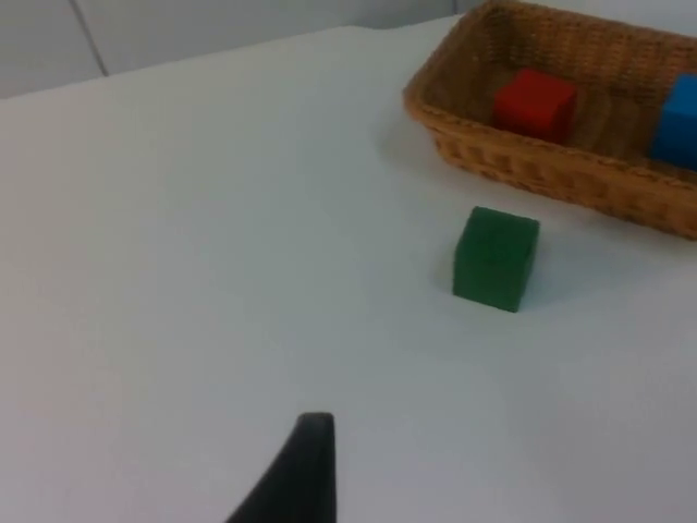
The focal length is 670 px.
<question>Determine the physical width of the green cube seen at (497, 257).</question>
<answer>Around 51 mm, I'd say.</answer>
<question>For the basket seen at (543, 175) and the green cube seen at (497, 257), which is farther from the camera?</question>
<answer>The basket sits farther back.</answer>
